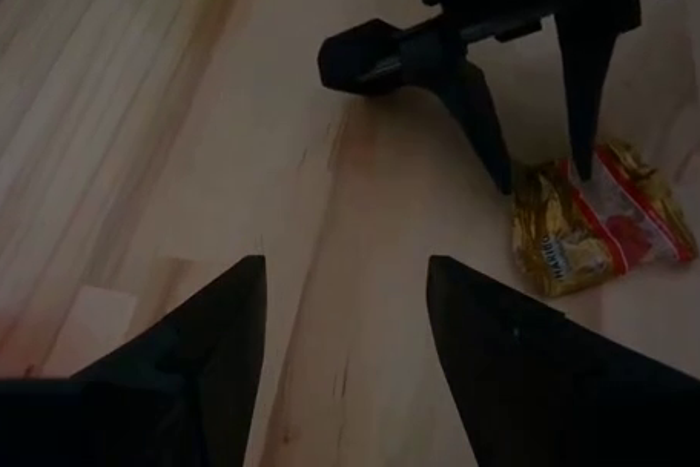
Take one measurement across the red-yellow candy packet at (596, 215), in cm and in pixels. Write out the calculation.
Physical size ≈ 7.5 cm
Edge pixels: (513, 238), (671, 196)
Apparent size = √((671 - 513)² + (238 - 196)²) = 163 px
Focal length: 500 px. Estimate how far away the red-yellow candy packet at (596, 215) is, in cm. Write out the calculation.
Distance from the camera = focal length · physical size / apparent size = 500 · 7.5 / 163 = 23.0 cm
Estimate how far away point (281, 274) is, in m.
0.27
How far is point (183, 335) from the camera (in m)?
0.07
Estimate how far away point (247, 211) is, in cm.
29.6
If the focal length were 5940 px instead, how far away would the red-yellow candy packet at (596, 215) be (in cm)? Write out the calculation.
Distance from the camera = focal length · physical size / apparent size = 5940 · 7.5 / 163 = 273.3 cm
